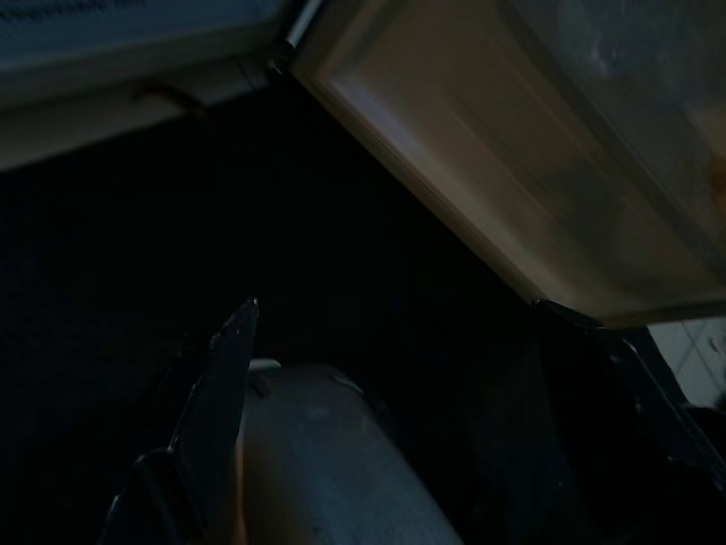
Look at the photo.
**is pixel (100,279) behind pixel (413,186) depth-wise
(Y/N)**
N

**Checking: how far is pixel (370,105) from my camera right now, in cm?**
56.5 cm

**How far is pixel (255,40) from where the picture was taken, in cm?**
56.6 cm

